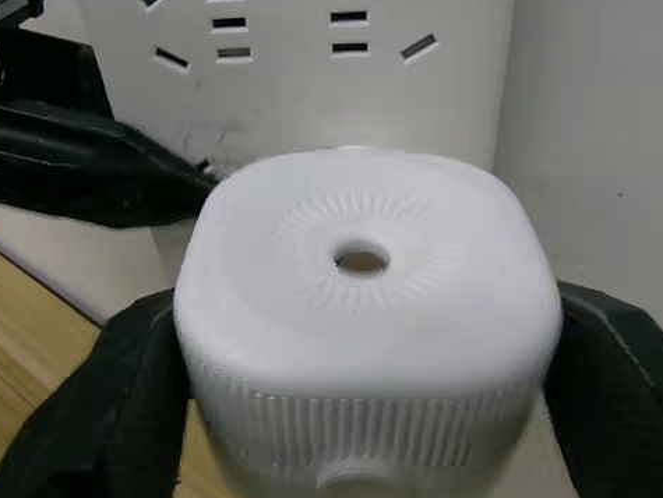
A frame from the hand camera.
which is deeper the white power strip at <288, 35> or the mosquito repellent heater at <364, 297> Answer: the white power strip
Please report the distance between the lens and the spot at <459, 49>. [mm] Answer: 108 millimeters
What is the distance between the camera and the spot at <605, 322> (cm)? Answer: 7.9 centimeters
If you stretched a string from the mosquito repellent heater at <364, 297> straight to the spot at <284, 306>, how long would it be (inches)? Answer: 0.4 inches
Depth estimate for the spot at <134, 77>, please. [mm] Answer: 118 millimeters
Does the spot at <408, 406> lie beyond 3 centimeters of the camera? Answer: yep
